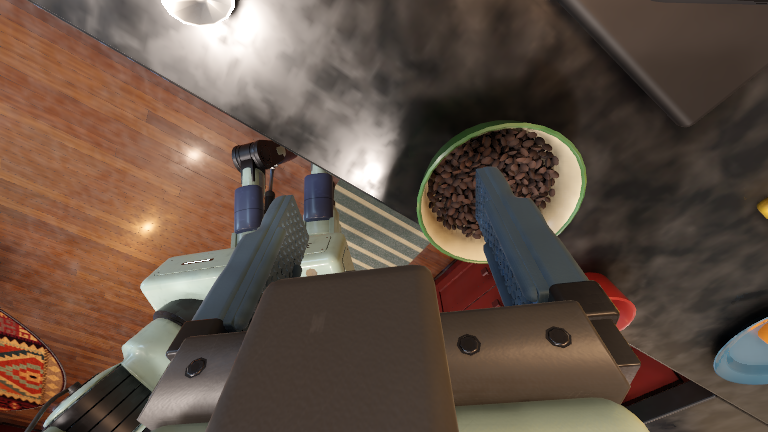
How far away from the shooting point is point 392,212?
146.7 cm

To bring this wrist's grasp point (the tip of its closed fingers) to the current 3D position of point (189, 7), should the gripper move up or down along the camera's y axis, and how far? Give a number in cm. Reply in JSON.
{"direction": "up", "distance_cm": 15.6}

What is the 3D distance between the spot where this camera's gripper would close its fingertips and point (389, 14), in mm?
178

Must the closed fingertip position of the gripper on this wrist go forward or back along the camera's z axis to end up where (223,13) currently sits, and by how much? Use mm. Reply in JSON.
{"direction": "forward", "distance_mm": 84}

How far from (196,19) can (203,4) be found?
0.012 meters

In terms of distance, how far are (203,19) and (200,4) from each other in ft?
0.035

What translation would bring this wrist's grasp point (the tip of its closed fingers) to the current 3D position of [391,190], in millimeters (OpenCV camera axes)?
(7, -22, 182)

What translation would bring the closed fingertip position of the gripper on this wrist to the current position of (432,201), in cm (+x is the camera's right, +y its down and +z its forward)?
(4.6, -0.9, 14.4)

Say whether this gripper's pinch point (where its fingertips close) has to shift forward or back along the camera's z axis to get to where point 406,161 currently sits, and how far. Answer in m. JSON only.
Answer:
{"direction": "forward", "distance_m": 0.162}

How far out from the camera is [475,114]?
0.959ft

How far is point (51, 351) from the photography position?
216.0cm

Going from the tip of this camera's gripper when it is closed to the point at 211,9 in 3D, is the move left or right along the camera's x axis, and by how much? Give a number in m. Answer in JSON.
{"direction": "left", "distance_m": 0.135}

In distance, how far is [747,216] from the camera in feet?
1.165

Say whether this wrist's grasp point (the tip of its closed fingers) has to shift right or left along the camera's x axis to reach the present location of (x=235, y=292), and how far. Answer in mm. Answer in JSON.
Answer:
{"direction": "left", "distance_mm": 50}

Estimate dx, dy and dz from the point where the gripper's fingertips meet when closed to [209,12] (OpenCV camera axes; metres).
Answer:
(-0.137, -0.153, 0.086)

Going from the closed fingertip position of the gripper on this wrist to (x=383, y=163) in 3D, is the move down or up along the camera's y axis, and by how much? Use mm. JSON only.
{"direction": "up", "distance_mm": 49}

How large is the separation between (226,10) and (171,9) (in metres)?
0.042

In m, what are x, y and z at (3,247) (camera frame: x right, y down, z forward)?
(-1.966, 0.163, 1.621)

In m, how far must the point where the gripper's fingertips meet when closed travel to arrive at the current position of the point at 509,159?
0.168

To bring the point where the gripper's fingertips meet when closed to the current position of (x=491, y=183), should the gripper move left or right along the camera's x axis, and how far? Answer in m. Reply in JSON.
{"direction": "right", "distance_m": 0.044}
